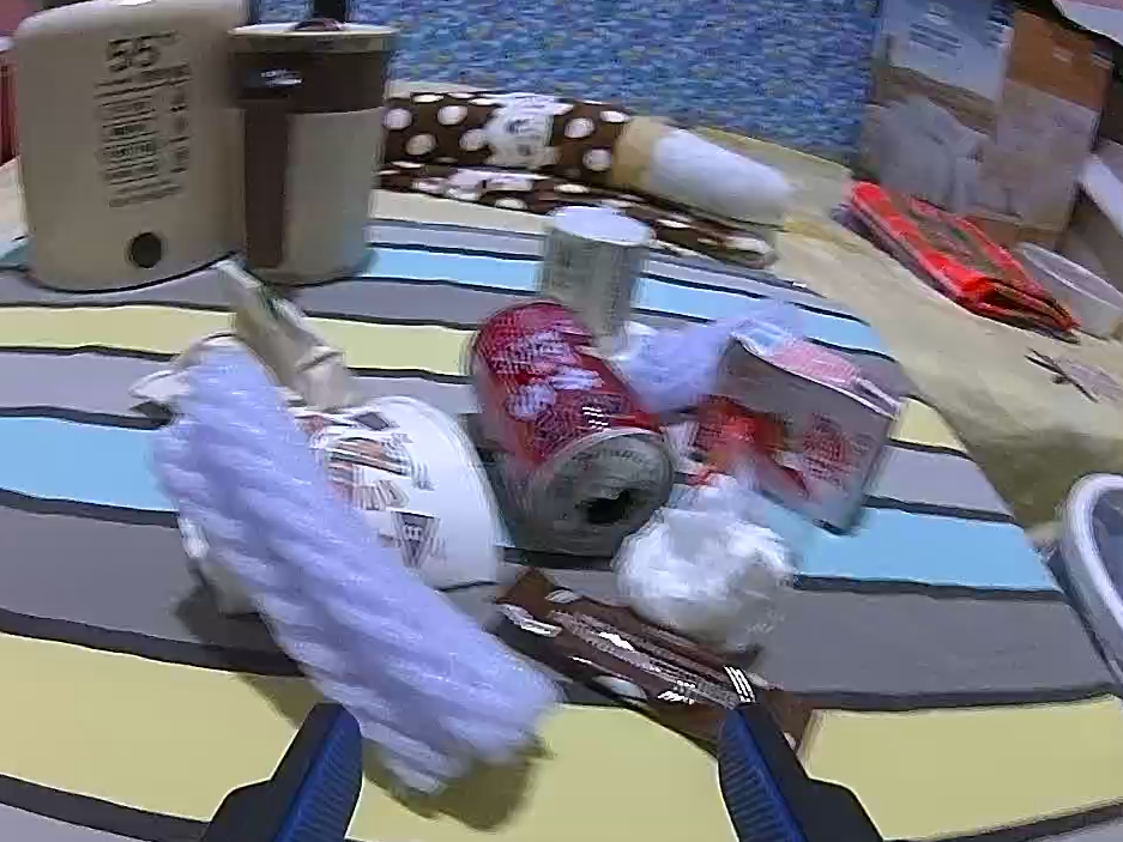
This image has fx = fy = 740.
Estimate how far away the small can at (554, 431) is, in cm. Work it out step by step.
Actual size ≈ 4.6 cm
Edges: (498, 453), (638, 400)
Size in pixels = √((638 − 498)² + (453 − 400)²) = 150 px
Distance from the camera = focal length × actual size / size in pixels = 740 × 4.6 / 150 = 22.7 cm
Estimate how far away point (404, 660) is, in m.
0.15
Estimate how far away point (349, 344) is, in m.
0.32
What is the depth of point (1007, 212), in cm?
108.4
